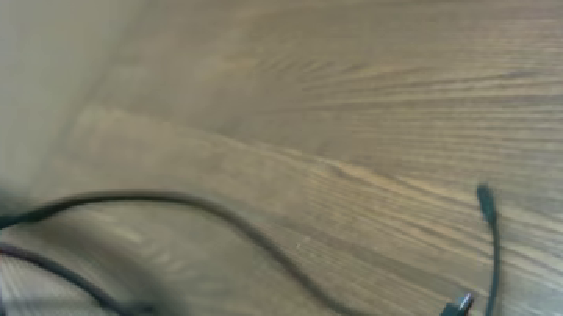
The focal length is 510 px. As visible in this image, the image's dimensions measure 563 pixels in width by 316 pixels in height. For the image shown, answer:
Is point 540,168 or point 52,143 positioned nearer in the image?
point 540,168

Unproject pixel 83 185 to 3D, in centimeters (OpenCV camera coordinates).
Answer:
(-32.5, 4.6, 84.4)

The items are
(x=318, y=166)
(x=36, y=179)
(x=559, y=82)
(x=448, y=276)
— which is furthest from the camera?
(x=36, y=179)

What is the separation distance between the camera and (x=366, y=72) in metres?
0.555

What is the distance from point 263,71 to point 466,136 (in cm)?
32.9

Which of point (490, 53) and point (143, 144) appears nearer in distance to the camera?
point (490, 53)

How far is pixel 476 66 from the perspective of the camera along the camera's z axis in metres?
0.466

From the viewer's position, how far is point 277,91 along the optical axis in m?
0.640

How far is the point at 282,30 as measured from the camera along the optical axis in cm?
71.4

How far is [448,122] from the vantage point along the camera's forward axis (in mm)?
449

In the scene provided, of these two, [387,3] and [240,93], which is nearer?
[387,3]

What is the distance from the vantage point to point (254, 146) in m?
0.609

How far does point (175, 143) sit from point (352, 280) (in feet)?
1.286

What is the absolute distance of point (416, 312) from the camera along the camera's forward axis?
37.1 centimetres

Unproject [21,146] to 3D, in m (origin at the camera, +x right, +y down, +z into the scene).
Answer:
(-0.489, -0.021, 0.971)

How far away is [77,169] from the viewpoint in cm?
89.6

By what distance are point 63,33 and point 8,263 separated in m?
0.438

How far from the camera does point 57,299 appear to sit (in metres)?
0.704

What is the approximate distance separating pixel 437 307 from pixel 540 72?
213 millimetres

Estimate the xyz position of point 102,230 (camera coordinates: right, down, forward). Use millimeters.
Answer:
(-256, 105, 728)

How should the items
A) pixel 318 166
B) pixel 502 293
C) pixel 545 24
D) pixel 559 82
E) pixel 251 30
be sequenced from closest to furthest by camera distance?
pixel 502 293
pixel 559 82
pixel 545 24
pixel 318 166
pixel 251 30

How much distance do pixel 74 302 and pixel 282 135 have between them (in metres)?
0.365

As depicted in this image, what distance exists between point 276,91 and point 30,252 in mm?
510
